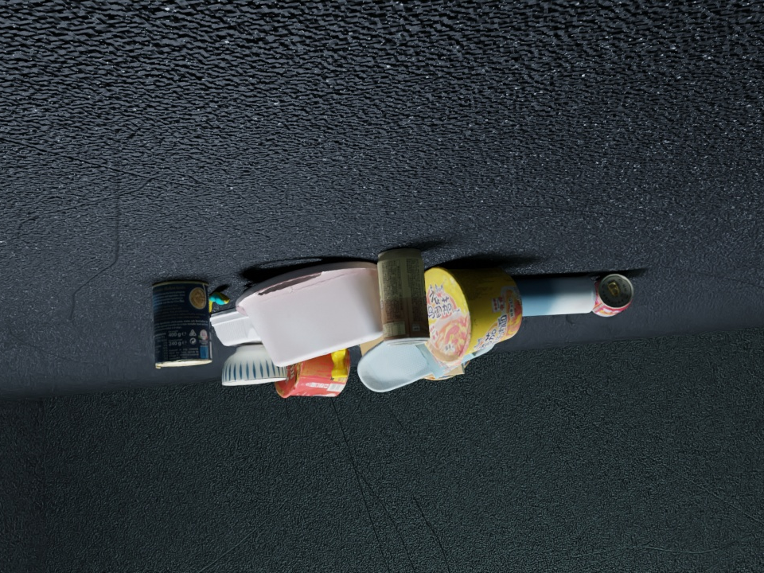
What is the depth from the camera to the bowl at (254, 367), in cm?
133.1
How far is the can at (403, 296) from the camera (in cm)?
91.2
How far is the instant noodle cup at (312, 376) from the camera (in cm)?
142.7
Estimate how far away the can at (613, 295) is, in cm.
126.5
